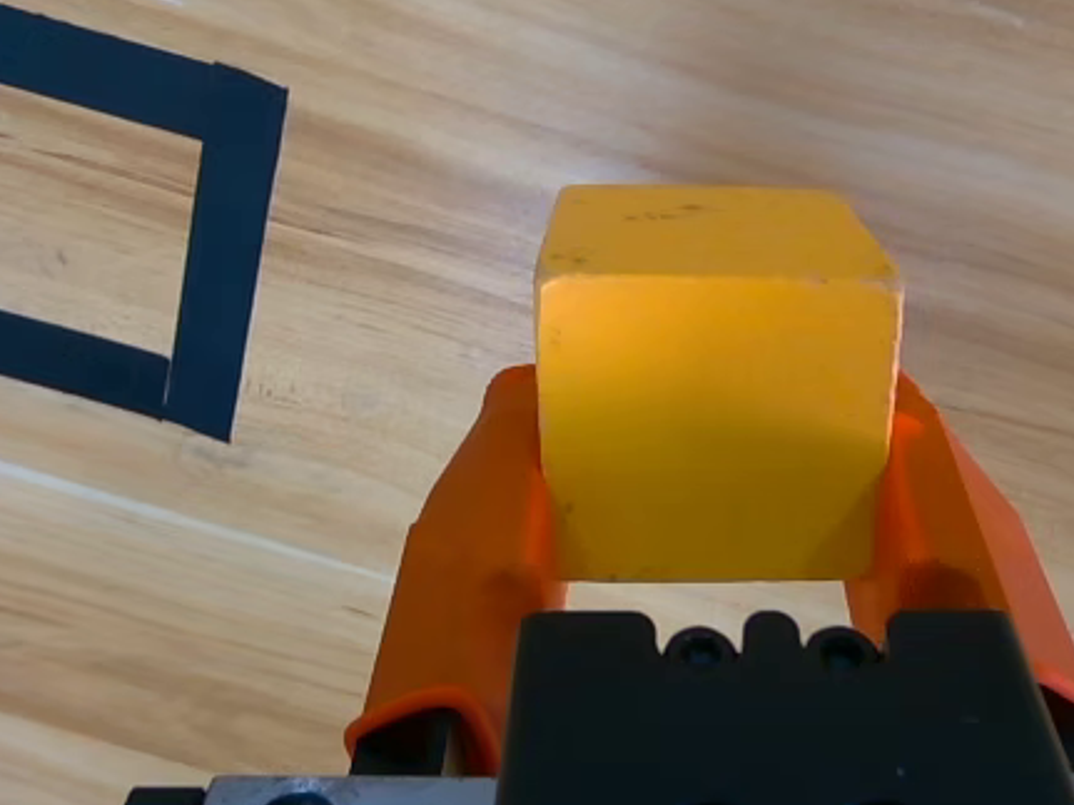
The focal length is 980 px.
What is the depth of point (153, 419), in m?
0.28
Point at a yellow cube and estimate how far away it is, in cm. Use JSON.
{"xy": [718, 322], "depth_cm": 11.3}
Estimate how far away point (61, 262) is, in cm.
26.4
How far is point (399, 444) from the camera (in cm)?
27.4
